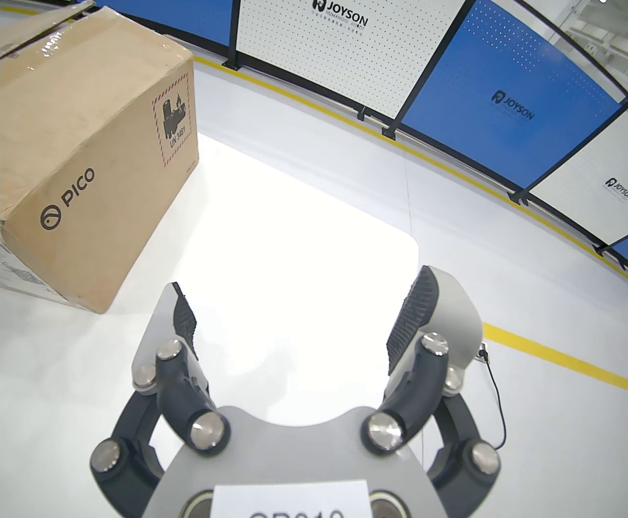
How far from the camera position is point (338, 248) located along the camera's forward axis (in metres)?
0.40

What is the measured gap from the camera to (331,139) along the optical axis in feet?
5.74

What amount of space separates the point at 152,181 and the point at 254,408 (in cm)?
29.3

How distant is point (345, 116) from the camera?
6.596 ft

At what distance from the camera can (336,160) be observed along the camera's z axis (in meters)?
1.63

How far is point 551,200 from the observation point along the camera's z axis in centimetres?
232.4

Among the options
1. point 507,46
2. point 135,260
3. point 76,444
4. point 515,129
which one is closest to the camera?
point 76,444

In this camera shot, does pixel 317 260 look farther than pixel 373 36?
No

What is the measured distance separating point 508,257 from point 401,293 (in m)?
1.90

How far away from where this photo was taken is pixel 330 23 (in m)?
1.60

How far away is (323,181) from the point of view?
4.829 feet

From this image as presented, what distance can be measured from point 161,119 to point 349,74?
2.19m

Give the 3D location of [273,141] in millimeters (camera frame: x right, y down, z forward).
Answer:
(-211, -802, 1533)

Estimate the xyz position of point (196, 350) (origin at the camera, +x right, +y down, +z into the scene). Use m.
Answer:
(-0.124, 0.101, 0.272)

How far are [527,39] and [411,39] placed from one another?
2.688ft

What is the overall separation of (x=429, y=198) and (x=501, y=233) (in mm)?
708

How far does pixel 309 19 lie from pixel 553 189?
2820mm

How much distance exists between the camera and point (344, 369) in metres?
0.30

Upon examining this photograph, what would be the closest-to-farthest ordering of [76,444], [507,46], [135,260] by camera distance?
[76,444] < [135,260] < [507,46]

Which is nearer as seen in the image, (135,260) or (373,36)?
(135,260)

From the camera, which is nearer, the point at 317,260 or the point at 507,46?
the point at 317,260

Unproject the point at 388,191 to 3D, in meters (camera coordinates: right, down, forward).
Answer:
(0.586, -0.498, 1.632)

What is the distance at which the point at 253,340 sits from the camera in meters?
0.29
